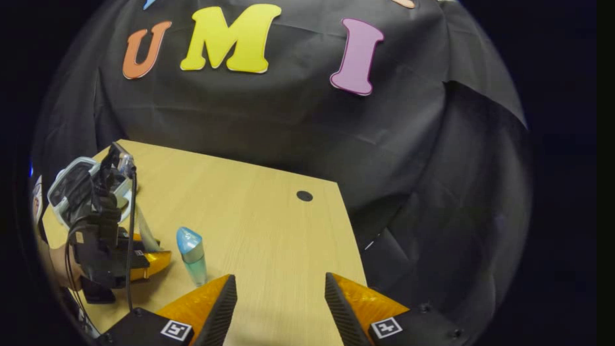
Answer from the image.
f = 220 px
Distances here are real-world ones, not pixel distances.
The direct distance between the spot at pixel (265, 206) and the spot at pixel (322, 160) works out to 0.33 m.
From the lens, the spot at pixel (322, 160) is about 0.79 m away.
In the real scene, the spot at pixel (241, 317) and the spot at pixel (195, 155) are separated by 0.69 m, point to point.
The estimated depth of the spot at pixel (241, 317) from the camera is 0.26 m.
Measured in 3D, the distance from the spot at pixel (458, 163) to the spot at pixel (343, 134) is 0.50 m.
